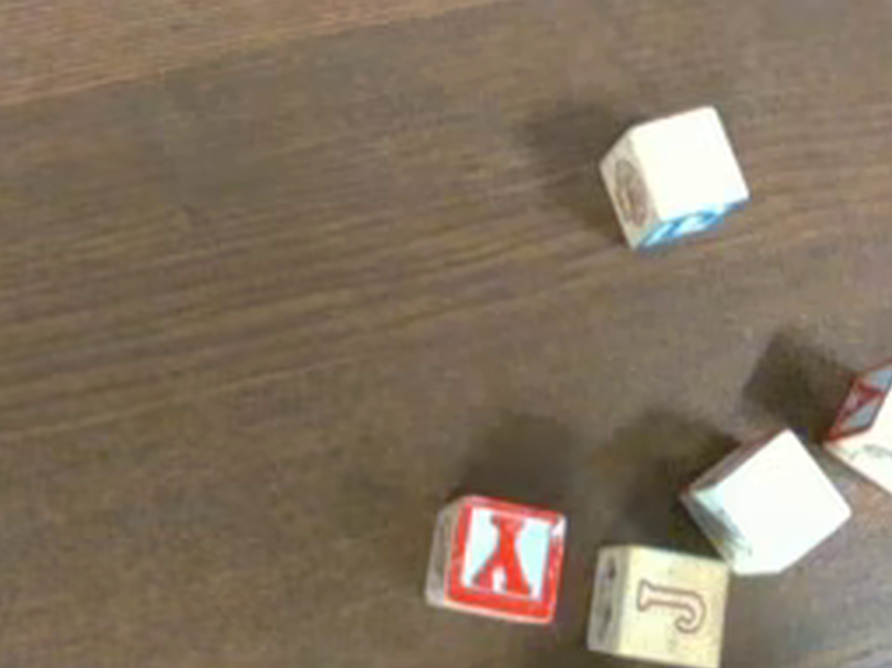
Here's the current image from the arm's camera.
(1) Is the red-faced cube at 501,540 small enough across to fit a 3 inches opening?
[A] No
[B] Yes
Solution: B
